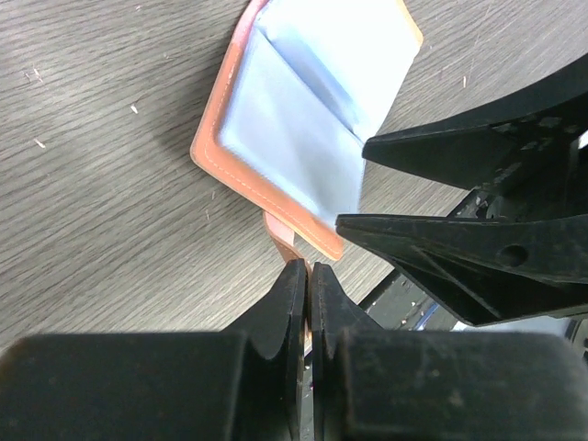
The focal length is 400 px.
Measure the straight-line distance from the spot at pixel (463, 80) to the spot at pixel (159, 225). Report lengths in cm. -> Somewhere around 25 centimeters.
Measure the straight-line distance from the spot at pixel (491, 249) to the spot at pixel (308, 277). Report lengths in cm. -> Somewhere around 7 centimeters.
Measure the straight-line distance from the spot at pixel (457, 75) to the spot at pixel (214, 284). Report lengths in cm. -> Somewhere around 24 centimeters.
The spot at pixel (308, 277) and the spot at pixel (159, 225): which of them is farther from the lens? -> The spot at pixel (159, 225) is the farther one.
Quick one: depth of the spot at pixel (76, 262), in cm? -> Around 15 centimeters.
